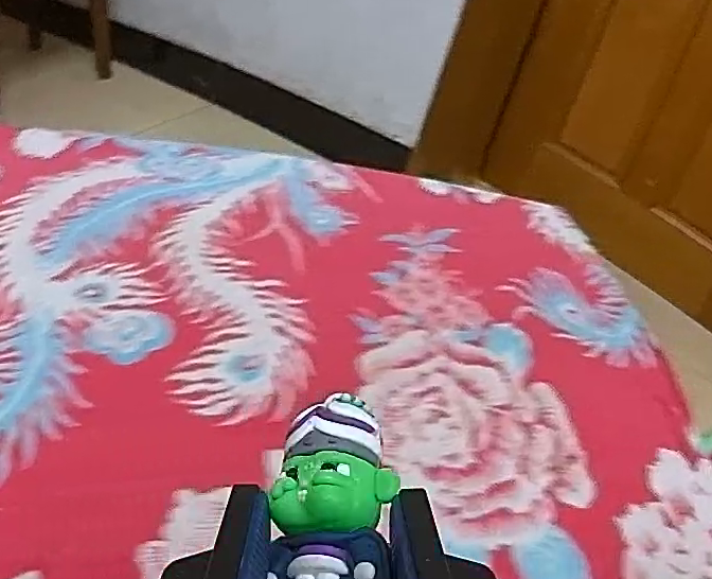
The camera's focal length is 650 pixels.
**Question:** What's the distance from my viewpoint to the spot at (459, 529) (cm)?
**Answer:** About 24 cm

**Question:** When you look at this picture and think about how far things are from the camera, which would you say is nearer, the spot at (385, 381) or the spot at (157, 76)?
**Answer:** The spot at (385, 381)

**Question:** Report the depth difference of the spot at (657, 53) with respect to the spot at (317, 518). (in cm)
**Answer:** About 120 cm

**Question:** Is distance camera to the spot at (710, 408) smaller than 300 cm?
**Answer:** Yes

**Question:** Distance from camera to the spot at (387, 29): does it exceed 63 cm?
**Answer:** Yes

